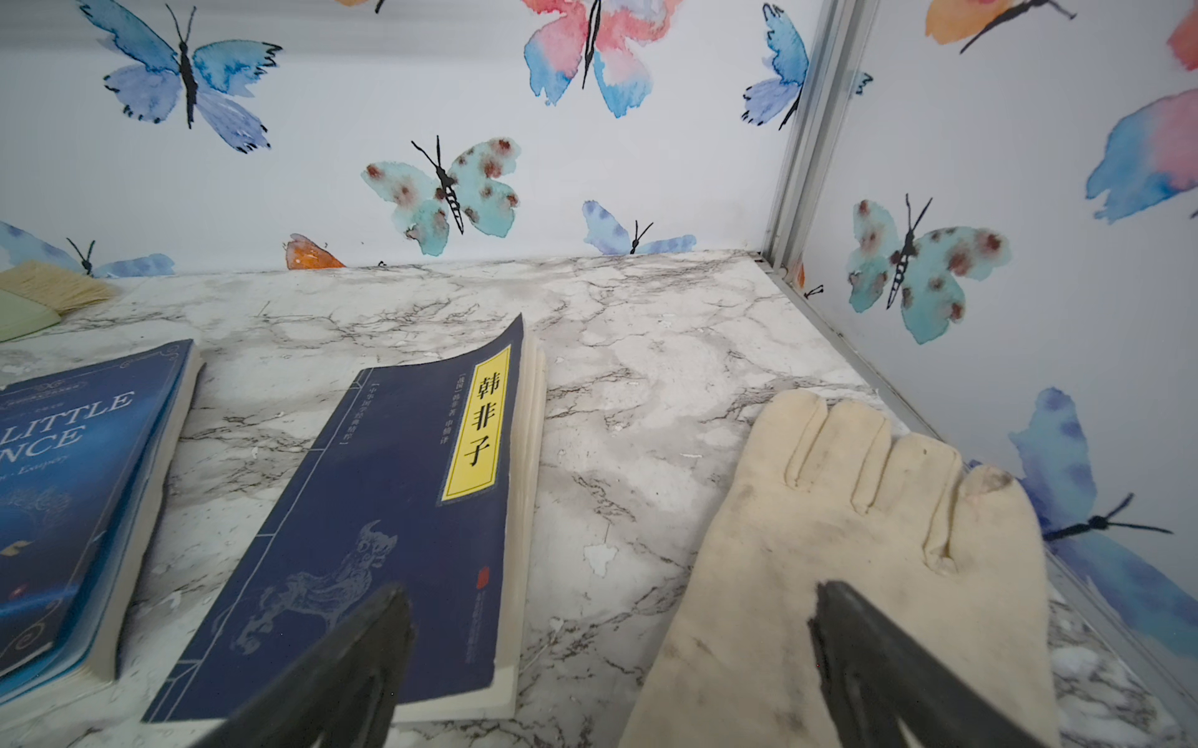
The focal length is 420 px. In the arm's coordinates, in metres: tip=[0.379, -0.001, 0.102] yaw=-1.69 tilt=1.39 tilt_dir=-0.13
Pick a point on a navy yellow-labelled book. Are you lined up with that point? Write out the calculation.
Navy yellow-labelled book: at (405, 502)
Where the gripper would land if lowered vertically: (593, 744)
Error right in the image ≈ -0.095 m
Error up in the image ≈ 0.083 m
Image right, in the arm's axes = (cos(yaw), sin(yaw)) = (cos(-1.69), sin(-1.69)) = (-0.119, -0.993)
Image up, in the arm's axes = (-sin(yaw), cos(yaw)) = (0.993, -0.119)
Move = error right × image right + error up × image up = -0.095 × (-0.119, -0.993) + 0.083 × (0.993, -0.119) = (0.094, 0.084) m
Goal = tip + move = (0.379, -0.001) + (0.094, 0.084) = (0.473, 0.083) m
Distance to move = √(0.094² + 0.084²) = 0.126 m
Lined up (within 0.02 m)? 0.126 ≥ 0.02, so no
